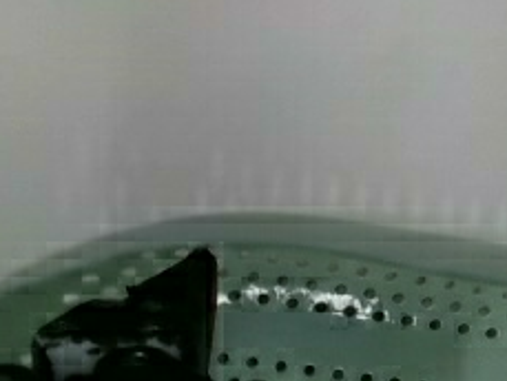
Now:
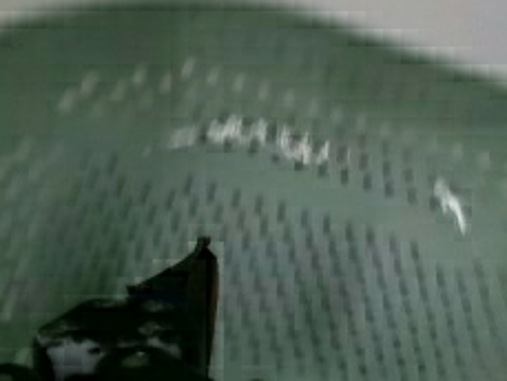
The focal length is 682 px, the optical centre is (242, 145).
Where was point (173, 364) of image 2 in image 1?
on the gripper
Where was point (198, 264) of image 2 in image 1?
on the gripper
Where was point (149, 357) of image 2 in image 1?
on the gripper
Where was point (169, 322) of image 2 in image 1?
on the gripper
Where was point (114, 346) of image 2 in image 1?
on the gripper
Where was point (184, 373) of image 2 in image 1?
on the gripper
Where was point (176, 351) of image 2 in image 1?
on the gripper
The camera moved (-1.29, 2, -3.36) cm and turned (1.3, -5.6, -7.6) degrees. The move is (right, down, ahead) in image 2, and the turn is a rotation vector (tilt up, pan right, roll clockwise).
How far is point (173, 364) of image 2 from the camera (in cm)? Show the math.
Match in image 1: it moves with the camera, so can't triangulate
Depth ≈ 10.0 cm
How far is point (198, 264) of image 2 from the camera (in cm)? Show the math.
Match in image 1: it moves with the camera, so can't triangulate
Depth ≈ 14.3 cm
